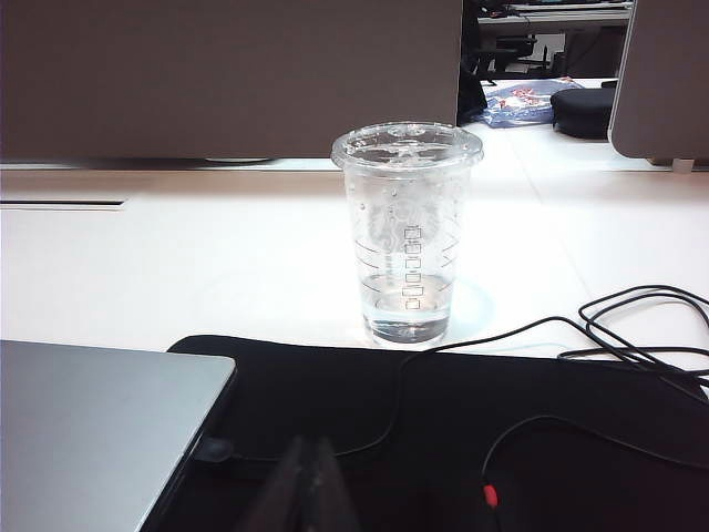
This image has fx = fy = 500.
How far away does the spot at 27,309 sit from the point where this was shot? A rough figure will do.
~0.43 m

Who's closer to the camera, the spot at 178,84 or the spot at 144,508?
the spot at 144,508

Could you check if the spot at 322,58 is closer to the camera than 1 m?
yes

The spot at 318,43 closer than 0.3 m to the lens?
no

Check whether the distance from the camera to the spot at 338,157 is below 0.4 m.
yes

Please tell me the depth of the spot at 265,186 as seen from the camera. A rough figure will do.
~0.68 m

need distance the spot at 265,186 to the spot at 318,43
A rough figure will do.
~0.20 m

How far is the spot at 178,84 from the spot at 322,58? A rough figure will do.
~0.20 m

